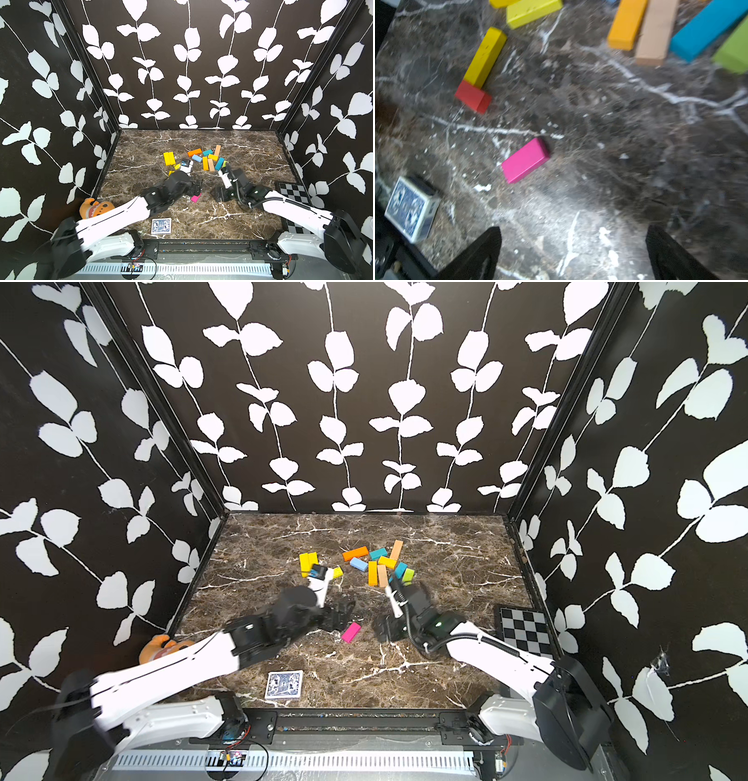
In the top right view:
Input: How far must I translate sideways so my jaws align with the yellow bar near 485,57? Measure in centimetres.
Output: Should be 13.9 centimetres left.
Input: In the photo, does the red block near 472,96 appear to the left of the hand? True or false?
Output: true
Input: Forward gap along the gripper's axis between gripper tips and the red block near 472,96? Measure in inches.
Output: Around 7.3 inches to go.
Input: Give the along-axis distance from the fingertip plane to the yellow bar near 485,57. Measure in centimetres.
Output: Approximately 21.7 centimetres.
